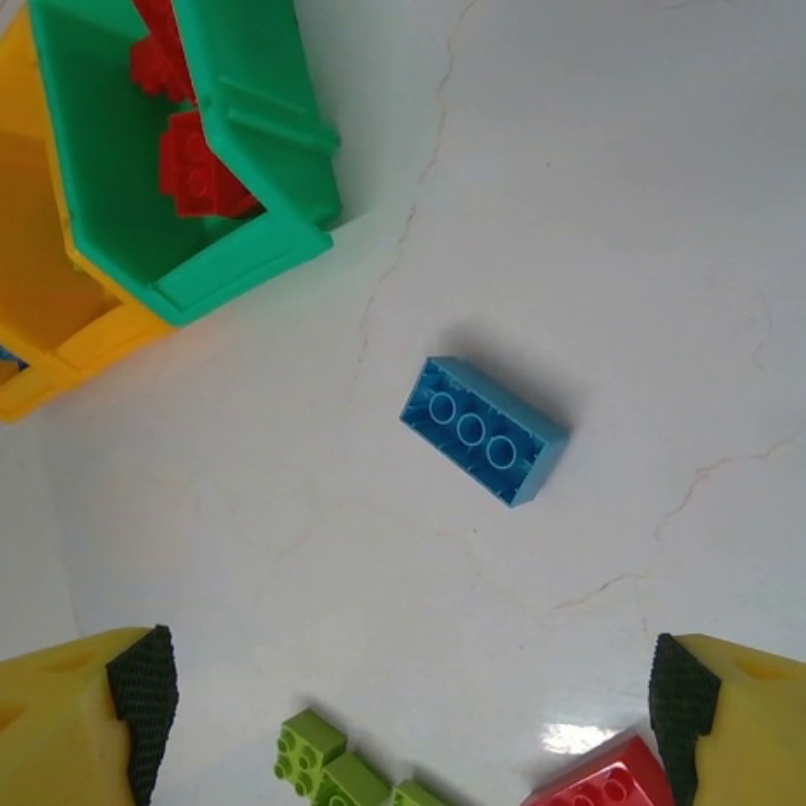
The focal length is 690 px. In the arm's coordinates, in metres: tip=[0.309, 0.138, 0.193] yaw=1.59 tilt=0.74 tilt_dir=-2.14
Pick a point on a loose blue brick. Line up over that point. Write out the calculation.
Loose blue brick: at (486, 430)
Going straight down, the gripper lands at: (727, 482)
Error right in the image: about -0.084 m
Error up in the image: about 0.014 m
Image right, in the arm's axes = (cos(yaw), sin(yaw)) = (cos(1.59), sin(1.59)) = (-0.019, 1.000)
Image up, in the arm's axes = (-sin(yaw), cos(yaw)) = (-1.000, -0.019)
Move = error right * image right + error up * image up = -0.084 * (-0.019, 1.000) + 0.014 * (-1.000, -0.019) = (-0.012, -0.084) m
New position = tip + move = (0.309, 0.138) + (-0.012, -0.084) = (0.297, 0.054) m
Length of the move = sqrt((-0.012)^2 + (-0.084)^2) = 0.085 m
Lined up already (within 0.02 m)? 0.085 >= 0.02, so no
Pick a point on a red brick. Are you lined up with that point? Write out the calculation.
Red brick: at (599, 805)
Going straight down, the gripper lands at: (727, 482)
Error right in the image: about -0.035 m
Error up in the image: about -0.125 m
Image right, in the arm's axes = (cos(yaw), sin(yaw)) = (cos(1.59), sin(1.59)) = (-0.019, 1.000)
Image up, in the arm's axes = (-sin(yaw), cos(yaw)) = (-1.000, -0.019)
Move = error right * image right + error up * image up = -0.035 * (-0.019, 1.000) + (-0.125) * (-1.000, -0.019) = (0.126, -0.033) m
New position = tip + move = (0.309, 0.138) + (0.126, -0.033) = (0.435, 0.105) m
Length of the move = sqrt(0.126^2 + (-0.033)^2) = 0.130 m
Lined up (within 0.02 m)? 0.130 >= 0.02, so no
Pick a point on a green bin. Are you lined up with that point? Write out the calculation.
Green bin: at (277, 157)
Going straight down, the gripper lands at: (727, 482)
Error right in the image: about -0.176 m
Error up in the image: about 0.128 m
Image right, in the arm's axes = (cos(yaw), sin(yaw)) = (cos(1.59), sin(1.59)) = (-0.019, 1.000)
Image up, in the arm's axes = (-sin(yaw), cos(yaw)) = (-1.000, -0.019)
Move = error right * image right + error up * image up = -0.176 * (-0.019, 1.000) + 0.128 * (-1.000, -0.019) = (-0.125, -0.178) m
New position = tip + move = (0.309, 0.138) + (-0.125, -0.178) = (0.184, -0.040) m
Length of the move = sqrt((-0.125)^2 + (-0.178)^2) = 0.218 m
Lined up (within 0.02 m)? 0.218 >= 0.02, so no
